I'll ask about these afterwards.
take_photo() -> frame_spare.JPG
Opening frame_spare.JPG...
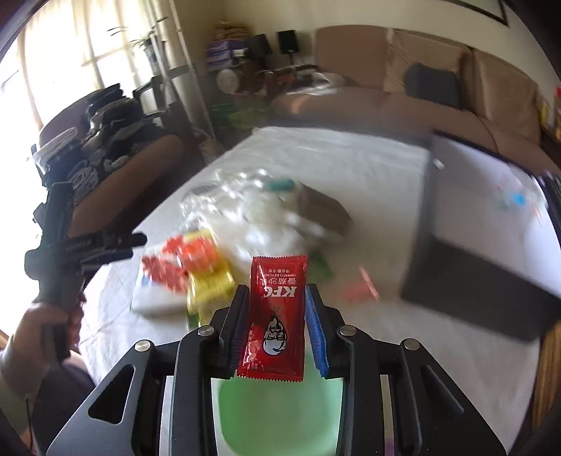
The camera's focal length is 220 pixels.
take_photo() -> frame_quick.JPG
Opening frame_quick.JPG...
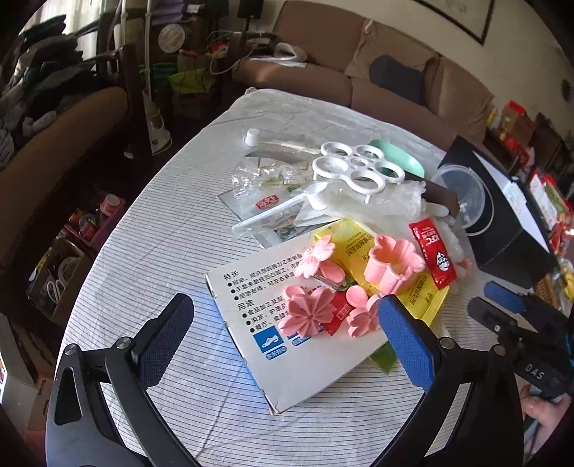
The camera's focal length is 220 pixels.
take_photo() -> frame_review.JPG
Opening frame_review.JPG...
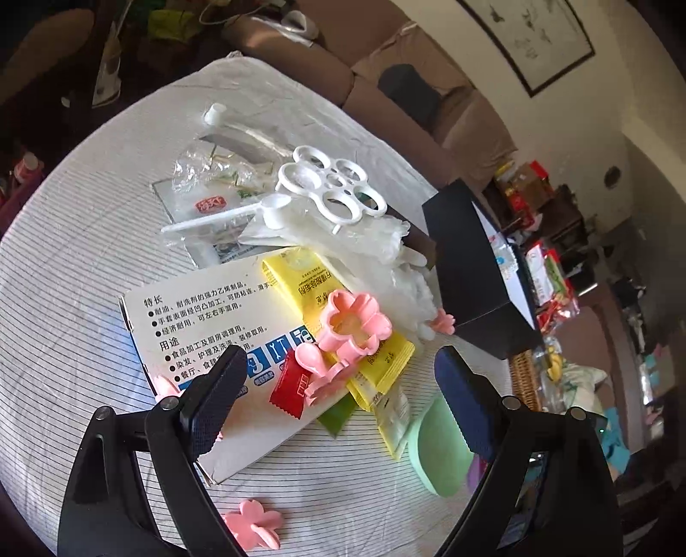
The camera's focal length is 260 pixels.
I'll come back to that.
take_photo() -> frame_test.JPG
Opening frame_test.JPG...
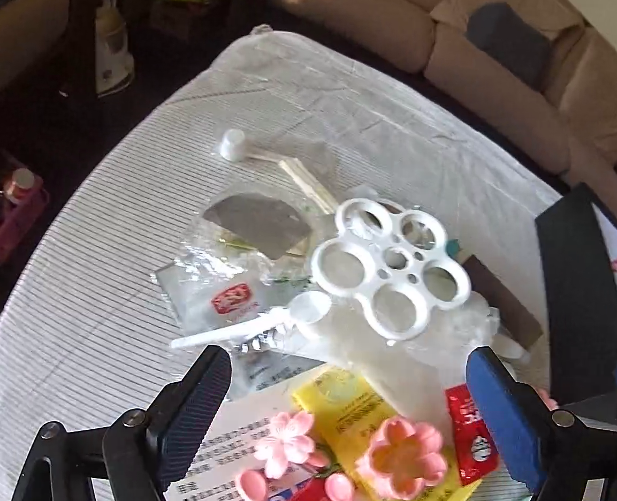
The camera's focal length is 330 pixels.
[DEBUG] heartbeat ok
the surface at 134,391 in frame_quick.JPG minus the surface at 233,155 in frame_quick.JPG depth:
-28.0 cm.
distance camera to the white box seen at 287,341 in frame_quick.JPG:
15.1 cm.
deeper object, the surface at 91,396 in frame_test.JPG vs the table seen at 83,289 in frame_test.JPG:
The table seen at 83,289 in frame_test.JPG.
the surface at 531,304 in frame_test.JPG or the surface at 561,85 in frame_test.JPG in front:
The surface at 531,304 in frame_test.JPG.
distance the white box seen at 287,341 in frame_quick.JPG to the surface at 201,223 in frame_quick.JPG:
15.4 cm.
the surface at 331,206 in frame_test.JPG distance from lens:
26.3 cm.
